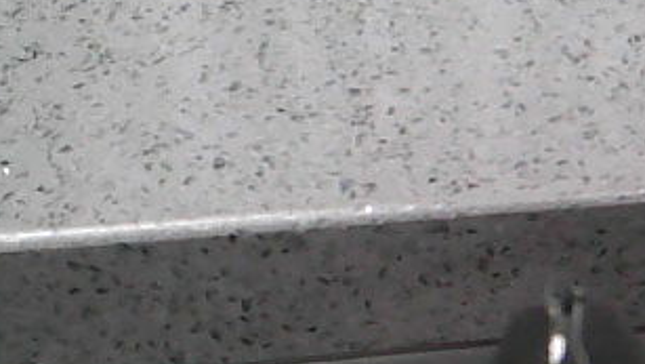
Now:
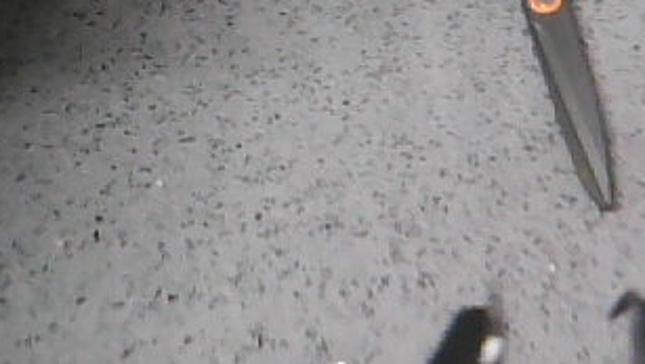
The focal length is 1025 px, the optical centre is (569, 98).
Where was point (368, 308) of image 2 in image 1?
[162, 26]
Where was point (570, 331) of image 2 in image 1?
[386, 33]
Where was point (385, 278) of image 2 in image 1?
[184, 6]
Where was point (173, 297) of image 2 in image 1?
out of view
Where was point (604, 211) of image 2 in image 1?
out of view
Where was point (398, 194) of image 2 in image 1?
out of view
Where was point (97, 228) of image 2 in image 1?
out of view
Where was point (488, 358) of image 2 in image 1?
on the gripper
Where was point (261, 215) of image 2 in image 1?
out of view
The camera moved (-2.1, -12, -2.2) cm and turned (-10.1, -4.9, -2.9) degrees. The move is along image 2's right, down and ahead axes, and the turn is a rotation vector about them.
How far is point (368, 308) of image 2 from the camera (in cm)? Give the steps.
Same point in image 1: (162, 26)
Lens distortion: small
Corrected for the turn = (162, 26) rotated by (10.1, 4.9, 2.9) degrees = (259, -173)
Parallax in y = -173 - 308 = -481 px
Pixels from centre = -173 - 98 = -271 px
Depth = (focal length * move down - pixels from centre * move ahead) / parallax = (1025 * (-12) - (-271) * (-2.2)) / (-481) = (-12300 - 596.2) / (-481) = -12896.2 / (-481) = 26.8 cm
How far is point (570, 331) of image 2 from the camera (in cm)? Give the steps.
Same point in image 1: (386, 33)
Lens distortion: small
Corrected for the turn = (386, 33) rotated by (10.1, 4.9, 2.9) degrees = (480, -158)
Parallax in y = -158 - 331 = -489 px
Pixels from centre = -158 - 98 = -256 px
Depth = (focal length * move down - pixels from centre * move ahead) / parallax = (1025 * (-12) - (-256) * (-2.2)) / (-489) = (-12300 - 563.2) / (-489) = -12863.2 / (-489) = 26.3 cm
